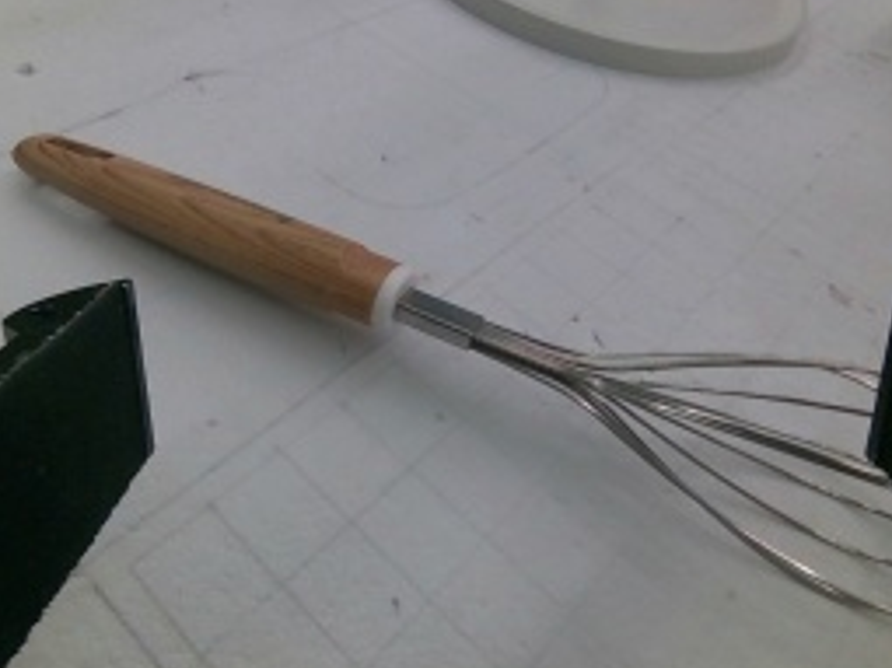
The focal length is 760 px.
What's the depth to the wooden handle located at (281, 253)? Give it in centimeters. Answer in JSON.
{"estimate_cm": 18.9}
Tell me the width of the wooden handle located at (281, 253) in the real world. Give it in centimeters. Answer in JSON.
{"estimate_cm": 1.8}
